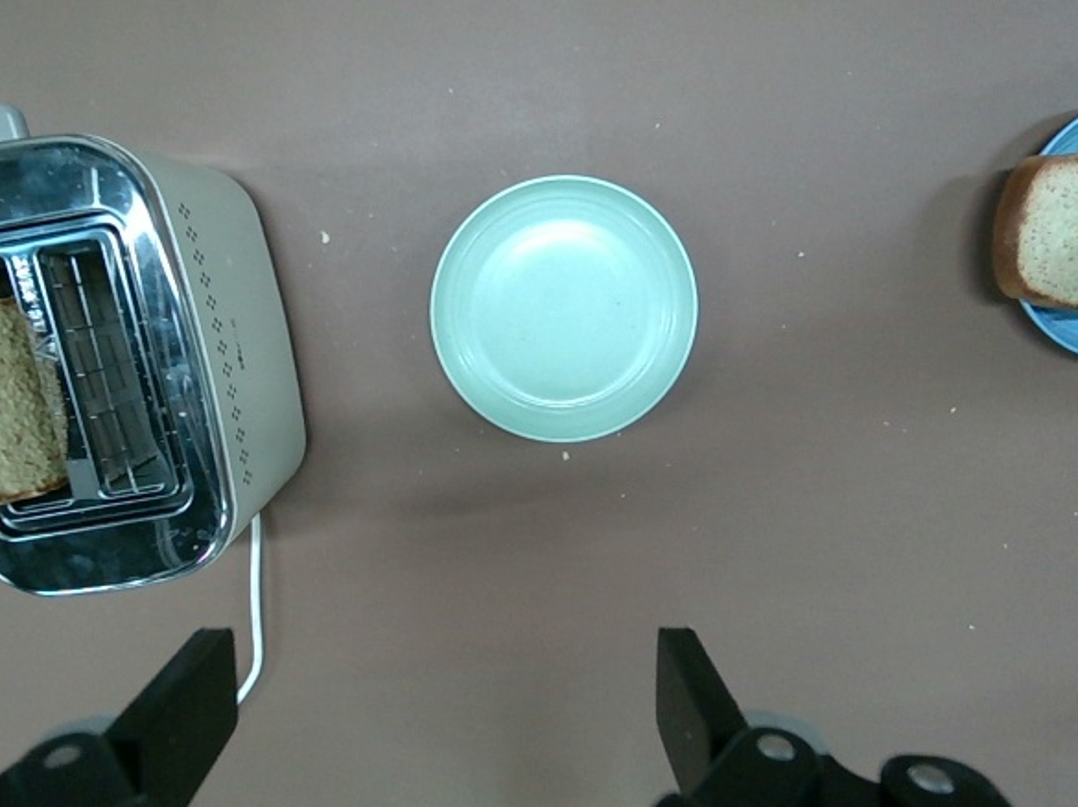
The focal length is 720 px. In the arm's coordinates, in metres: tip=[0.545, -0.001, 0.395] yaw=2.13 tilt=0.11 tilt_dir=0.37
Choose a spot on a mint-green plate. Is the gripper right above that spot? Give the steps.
Mint-green plate: pixel (564, 292)
Spot straight below the gripper: (491, 354)
Offset right in the picture ≈ 0.056 m
Offset up in the picture ≈ 0.046 m
Picture right, in the arm's axes = (cos(yaw), sin(yaw)) = (cos(2.13), sin(2.13)) = (-0.531, 0.848)
Picture up, in the arm's axes = (-sin(yaw), cos(yaw)) = (-0.848, -0.531)
Move = offset right · picture right + offset up · picture up = 0.056 · (-0.531, 0.848) + 0.046 · (-0.848, -0.531) = (-0.069, 0.023) m
New position = tip + move = (0.545, -0.001) + (-0.069, 0.023) = (0.476, 0.022) m
Length of the move = √((-0.069)² + 0.023²) = 0.073 m
Lined up (within 0.02 m)? 0.073 ≥ 0.02, so no
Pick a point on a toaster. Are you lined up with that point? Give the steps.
Toaster: pixel (133, 262)
Spot straight below the gripper: (491, 354)
Offset right in the picture ≈ -0.179 m
Offset up in the picture ≈ 0.081 m
Picture right, in the arm's axes = (cos(yaw), sin(yaw)) = (cos(2.13), sin(2.13)) = (-0.531, 0.848)
Picture up, in the arm's axes = (-sin(yaw), cos(yaw)) = (-0.848, -0.531)
Move = offset right · picture right + offset up · picture up = -0.179 · (-0.531, 0.848) + 0.081 · (-0.848, -0.531) = (0.026, -0.195) m
New position = tip + move = (0.545, -0.001) + (0.026, -0.195) = (0.571, -0.196) m
Length of the move = √(0.026² + (-0.195)²) = 0.197 m
Lined up (within 0.02 m)? 0.197 ≥ 0.02, so no
